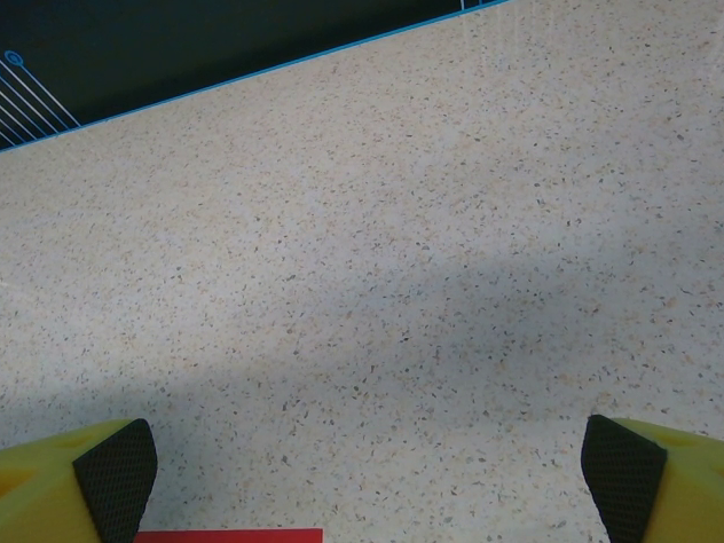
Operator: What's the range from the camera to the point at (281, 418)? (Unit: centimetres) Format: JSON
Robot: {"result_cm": 27.9}
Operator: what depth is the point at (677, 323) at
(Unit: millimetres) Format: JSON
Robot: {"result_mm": 241}
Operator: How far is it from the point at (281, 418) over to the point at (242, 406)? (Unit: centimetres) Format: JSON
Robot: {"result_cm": 3.1}
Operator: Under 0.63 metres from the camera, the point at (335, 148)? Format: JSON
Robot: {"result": true}
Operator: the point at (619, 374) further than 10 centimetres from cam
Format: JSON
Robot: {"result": true}
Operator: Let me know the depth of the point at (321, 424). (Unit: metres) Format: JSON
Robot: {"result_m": 0.269}
